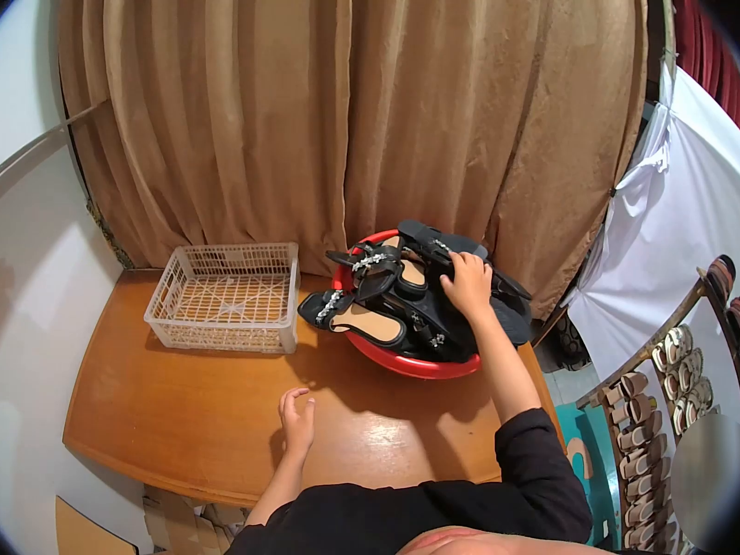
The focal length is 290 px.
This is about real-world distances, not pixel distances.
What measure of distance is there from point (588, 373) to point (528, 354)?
1.428m

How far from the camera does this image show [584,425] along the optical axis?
0.748 m

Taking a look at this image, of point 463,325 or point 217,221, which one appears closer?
point 463,325

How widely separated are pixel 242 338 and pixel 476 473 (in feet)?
2.289

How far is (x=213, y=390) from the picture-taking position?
0.629 m

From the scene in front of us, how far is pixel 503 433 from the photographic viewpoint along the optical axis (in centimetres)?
33.9

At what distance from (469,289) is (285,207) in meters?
0.531

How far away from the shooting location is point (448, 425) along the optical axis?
64.4 cm

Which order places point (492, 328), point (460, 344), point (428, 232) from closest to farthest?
point (492, 328) < point (460, 344) < point (428, 232)

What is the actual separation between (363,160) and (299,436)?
2.034 ft

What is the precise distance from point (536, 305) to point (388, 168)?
77.4 centimetres

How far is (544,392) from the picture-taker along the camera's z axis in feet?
2.329

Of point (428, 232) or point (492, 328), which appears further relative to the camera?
point (428, 232)

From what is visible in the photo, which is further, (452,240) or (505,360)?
(452,240)

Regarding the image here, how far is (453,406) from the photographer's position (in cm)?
68.0

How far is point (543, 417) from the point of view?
0.313 m

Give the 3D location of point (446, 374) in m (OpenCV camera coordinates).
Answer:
(0.160, 0.201, 0.554)

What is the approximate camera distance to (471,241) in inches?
32.61

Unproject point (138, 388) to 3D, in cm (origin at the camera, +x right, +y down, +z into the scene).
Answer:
(-66.4, 32.7, 57.4)

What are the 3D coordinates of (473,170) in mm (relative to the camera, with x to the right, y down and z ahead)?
(294, -299, 726)

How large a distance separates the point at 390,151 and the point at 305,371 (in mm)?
627

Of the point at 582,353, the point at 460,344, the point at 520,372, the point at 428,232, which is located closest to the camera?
the point at 520,372

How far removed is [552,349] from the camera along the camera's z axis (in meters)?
1.618
